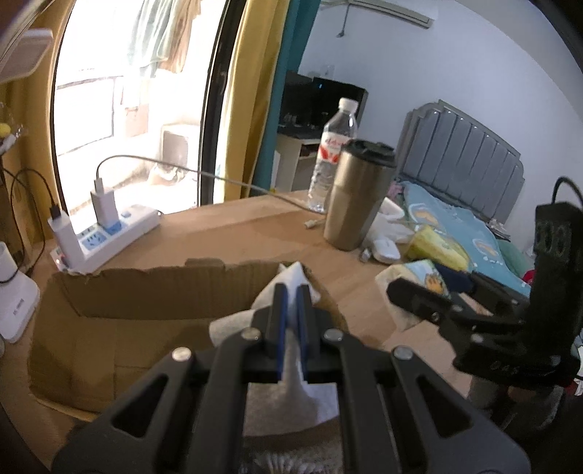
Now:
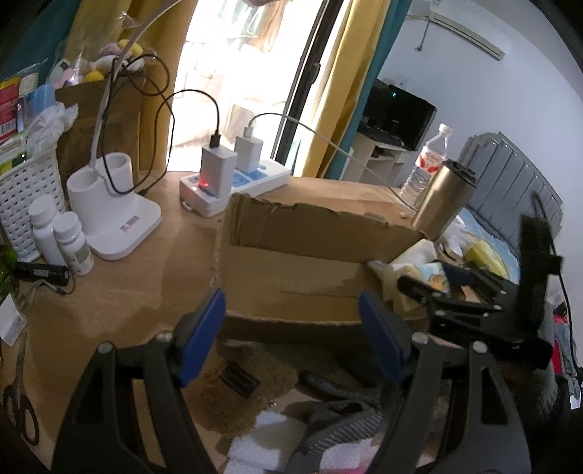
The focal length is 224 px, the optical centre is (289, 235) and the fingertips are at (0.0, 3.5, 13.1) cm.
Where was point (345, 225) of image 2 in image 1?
[168, 281]
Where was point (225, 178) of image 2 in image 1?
[69, 248]
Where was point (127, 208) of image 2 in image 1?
[16, 293]
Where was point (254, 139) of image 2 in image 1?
[102, 191]
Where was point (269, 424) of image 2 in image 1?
out of view
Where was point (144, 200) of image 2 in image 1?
[28, 280]
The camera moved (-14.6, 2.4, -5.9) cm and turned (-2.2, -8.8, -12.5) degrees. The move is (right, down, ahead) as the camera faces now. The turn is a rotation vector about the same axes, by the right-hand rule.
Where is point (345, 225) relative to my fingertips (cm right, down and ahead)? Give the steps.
Same point in image 1: (168, 281)
Lens distortion: too large to triangulate
Estimated depth ≈ 24.5 cm
Right of the camera = (x − centre x) × depth / focal length = (345 − 289) × 24.5 / 224 = 6.1 cm
Down from the camera = (y − centre y) × depth / focal length = (225 − 235) × 24.5 / 224 = -1.1 cm
From the fingertips = (right, down, depth) − fingertips = (6.1, -1.1, 24.5) − (0.0, 3.5, 13.1) = (6.1, -4.6, 11.4) cm
Is that point where the fingertips would close? no
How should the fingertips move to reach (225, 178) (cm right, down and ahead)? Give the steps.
Same point in image 1: (69, 248)
Lens distortion: too large to triangulate
Estimated depth ≈ 25.7 cm
Right of the camera ≈ -7.8 cm
Down from the camera ≈ -6.9 cm
From the fingertips = (right, down, depth) − fingertips = (-7.8, -6.9, 25.7) − (0.0, 3.5, 13.1) = (-7.8, -10.4, 12.6) cm
Is that point where the fingertips would close? no
